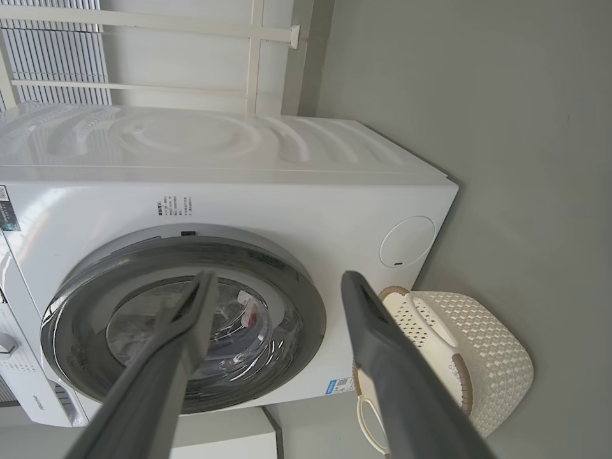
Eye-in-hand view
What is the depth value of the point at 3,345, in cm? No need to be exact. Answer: 44 centimeters
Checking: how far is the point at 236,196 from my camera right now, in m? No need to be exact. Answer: 0.45 meters
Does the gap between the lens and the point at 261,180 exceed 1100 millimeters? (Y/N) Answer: N
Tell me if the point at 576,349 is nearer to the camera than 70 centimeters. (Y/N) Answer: Y
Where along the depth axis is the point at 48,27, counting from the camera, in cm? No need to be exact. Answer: 103 centimeters
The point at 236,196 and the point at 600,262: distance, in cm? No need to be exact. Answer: 46 centimeters
